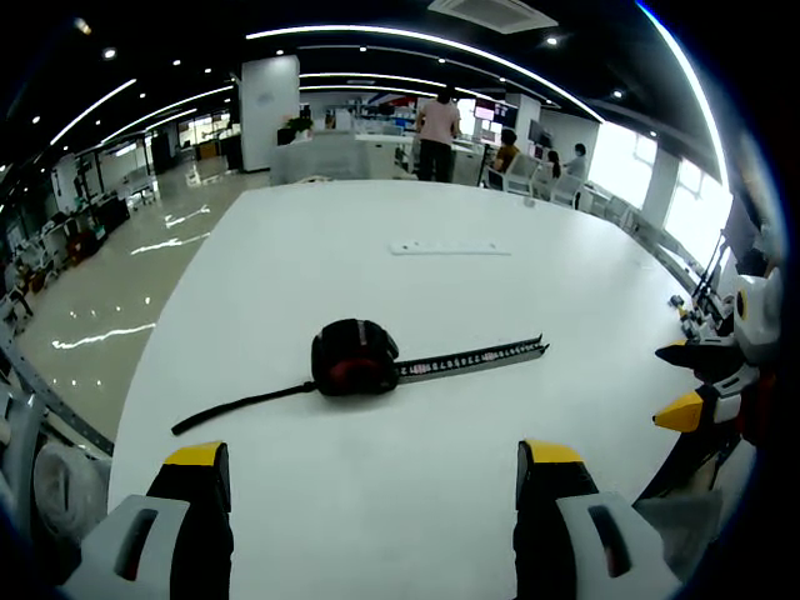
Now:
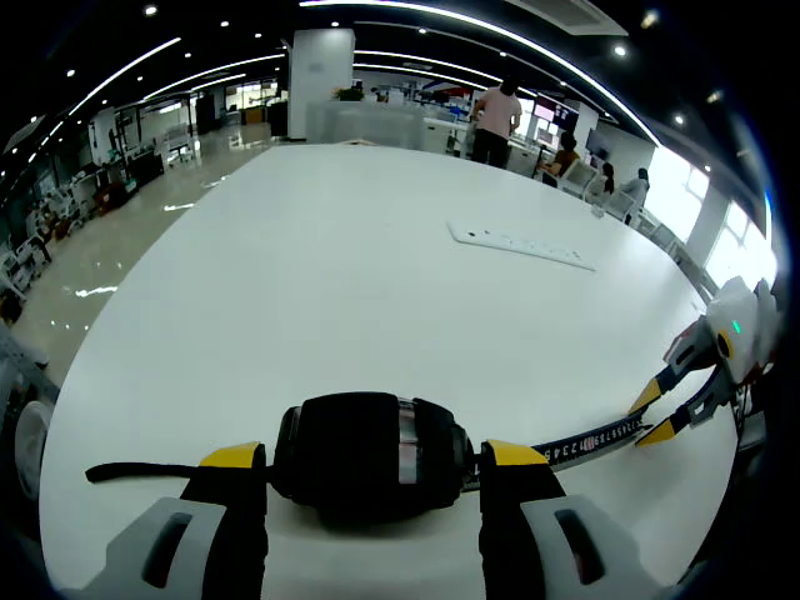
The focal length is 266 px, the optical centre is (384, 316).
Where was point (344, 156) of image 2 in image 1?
[306, 195]
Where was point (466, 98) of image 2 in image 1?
[411, 106]
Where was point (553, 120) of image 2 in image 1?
[493, 119]
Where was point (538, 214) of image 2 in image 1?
[464, 219]
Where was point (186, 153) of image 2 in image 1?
[148, 195]
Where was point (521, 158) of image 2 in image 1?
[467, 160]
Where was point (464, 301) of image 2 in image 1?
[399, 290]
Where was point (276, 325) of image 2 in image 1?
[290, 318]
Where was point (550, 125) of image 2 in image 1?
[492, 124]
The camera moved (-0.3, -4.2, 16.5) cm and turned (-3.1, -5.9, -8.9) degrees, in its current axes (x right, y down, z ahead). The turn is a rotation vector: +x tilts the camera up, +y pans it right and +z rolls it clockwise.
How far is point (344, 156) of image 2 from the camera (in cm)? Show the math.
Match in image 1: (306, 195)
Lens distortion: too large to triangulate
Estimated depth ≈ 59.7 cm
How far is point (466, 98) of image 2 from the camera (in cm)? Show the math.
Match in image 1: (411, 106)
Lens distortion: too large to triangulate
Estimated depth ≈ 395.2 cm
